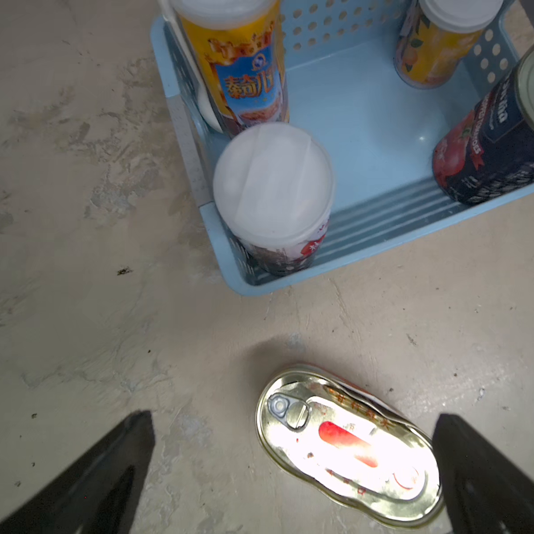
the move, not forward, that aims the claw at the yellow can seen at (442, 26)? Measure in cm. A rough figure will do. right: 11, up: 13
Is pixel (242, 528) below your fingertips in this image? yes
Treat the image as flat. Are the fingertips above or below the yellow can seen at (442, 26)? below
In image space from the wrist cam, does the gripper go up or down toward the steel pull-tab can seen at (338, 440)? down
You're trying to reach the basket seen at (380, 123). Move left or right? right
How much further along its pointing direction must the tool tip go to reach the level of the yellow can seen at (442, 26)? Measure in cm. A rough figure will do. 22
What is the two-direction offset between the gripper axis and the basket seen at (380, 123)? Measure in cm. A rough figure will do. right: 8, up: 7
